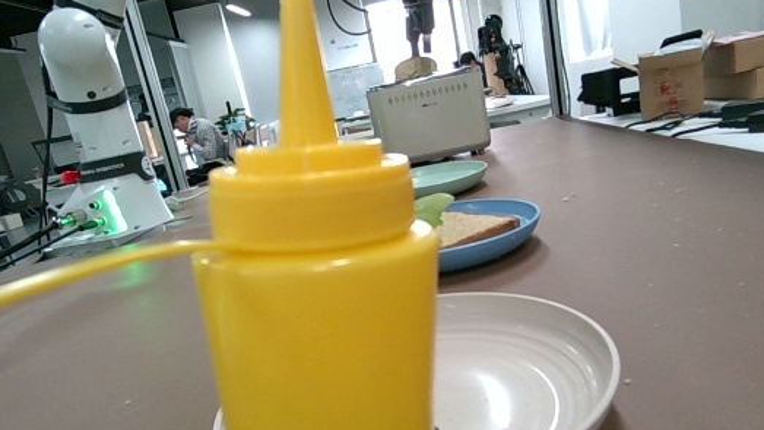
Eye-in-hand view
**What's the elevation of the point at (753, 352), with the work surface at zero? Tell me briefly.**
It's 0.0 centimeters up.

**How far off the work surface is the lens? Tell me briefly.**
It's 16.0 centimeters up.

